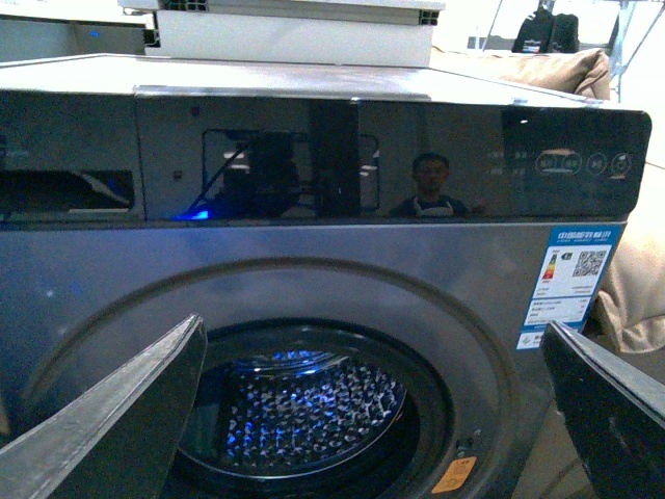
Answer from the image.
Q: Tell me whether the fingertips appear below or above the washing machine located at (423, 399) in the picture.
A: above
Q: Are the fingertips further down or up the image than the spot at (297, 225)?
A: down
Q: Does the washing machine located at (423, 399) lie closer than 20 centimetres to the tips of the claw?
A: no
